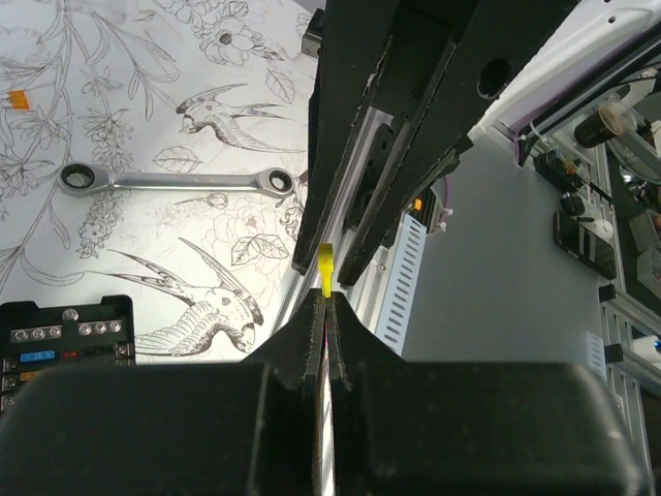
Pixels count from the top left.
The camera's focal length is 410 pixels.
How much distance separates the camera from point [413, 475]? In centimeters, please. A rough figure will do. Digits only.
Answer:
3
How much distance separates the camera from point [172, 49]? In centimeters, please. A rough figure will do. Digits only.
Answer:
48
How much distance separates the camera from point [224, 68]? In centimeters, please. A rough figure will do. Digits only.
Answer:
51
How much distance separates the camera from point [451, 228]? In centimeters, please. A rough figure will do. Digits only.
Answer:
59
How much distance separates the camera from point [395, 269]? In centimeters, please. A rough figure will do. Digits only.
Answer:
50
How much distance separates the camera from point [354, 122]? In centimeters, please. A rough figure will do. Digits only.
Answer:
12
